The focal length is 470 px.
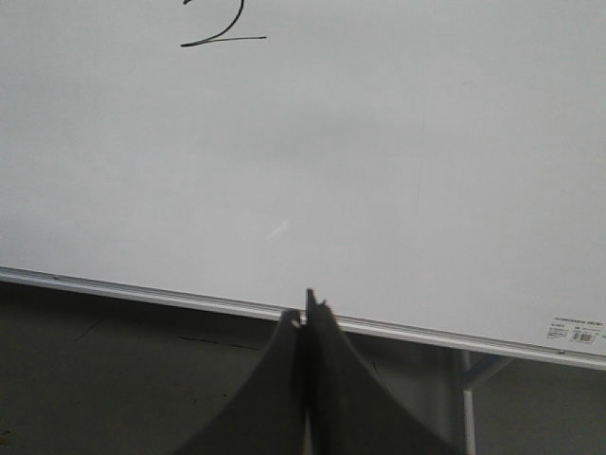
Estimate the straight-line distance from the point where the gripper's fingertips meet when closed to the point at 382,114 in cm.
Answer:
30.5

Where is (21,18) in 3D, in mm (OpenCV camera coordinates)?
(-230, -163, 388)

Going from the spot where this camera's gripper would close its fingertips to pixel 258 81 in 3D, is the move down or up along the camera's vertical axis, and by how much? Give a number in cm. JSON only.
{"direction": "up", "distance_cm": 14.4}

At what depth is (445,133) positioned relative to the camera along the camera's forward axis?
39.1 centimetres

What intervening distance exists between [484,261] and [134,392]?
0.943m

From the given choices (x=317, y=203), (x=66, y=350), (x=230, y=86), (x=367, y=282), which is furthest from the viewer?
(x=66, y=350)

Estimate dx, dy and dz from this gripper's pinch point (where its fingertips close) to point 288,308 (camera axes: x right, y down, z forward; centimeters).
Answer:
(-1.5, 6.3, 36.8)

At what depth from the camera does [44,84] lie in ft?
1.344

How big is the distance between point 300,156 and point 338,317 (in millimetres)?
176

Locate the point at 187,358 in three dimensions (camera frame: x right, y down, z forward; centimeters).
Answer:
(-27.5, 34.9, 115.1)

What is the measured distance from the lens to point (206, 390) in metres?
1.109

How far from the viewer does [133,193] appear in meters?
0.446

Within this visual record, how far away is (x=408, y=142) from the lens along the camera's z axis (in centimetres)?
39.7

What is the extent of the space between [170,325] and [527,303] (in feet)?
3.110

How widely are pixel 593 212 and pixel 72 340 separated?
116.1 cm

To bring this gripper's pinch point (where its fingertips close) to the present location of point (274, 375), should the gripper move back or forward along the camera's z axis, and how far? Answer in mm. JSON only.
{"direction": "back", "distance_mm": 34}

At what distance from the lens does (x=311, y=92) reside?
0.388 meters

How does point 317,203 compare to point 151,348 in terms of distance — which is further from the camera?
point 151,348

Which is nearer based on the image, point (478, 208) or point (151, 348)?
point (478, 208)

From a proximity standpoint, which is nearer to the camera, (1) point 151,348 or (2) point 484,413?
(2) point 484,413

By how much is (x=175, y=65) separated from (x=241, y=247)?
0.579ft

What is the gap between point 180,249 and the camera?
1.533 ft

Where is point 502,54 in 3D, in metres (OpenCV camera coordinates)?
(0.155, -0.124, 0.361)

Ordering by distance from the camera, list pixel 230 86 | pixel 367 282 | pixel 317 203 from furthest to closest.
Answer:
pixel 367 282
pixel 317 203
pixel 230 86

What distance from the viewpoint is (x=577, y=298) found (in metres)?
0.441

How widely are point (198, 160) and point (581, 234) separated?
347mm

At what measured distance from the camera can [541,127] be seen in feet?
1.249
